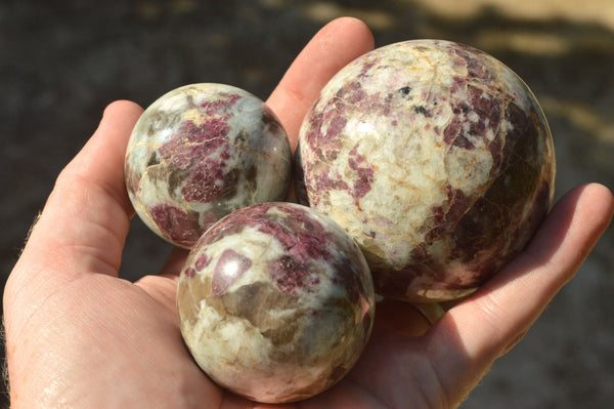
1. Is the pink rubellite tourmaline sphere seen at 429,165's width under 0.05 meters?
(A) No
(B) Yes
A
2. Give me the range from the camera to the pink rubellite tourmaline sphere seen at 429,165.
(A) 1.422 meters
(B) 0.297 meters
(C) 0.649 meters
B
